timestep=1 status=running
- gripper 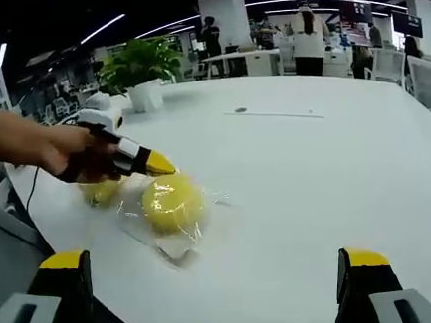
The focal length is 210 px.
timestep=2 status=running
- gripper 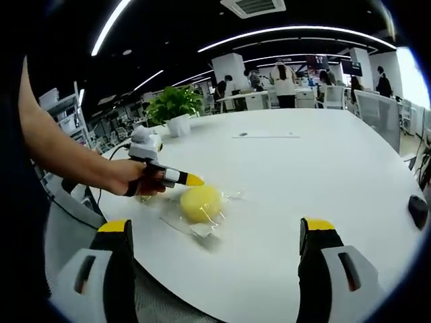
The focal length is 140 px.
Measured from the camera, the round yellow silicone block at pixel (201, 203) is 25.4cm away.
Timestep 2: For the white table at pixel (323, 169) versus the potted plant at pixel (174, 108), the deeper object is the potted plant.
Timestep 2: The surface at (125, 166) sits 25.2cm from the camera.
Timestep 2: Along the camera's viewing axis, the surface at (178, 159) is 58.4cm out.
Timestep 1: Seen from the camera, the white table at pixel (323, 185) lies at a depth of 30.2cm.
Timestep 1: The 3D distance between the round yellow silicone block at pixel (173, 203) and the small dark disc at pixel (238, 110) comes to 50.7cm.
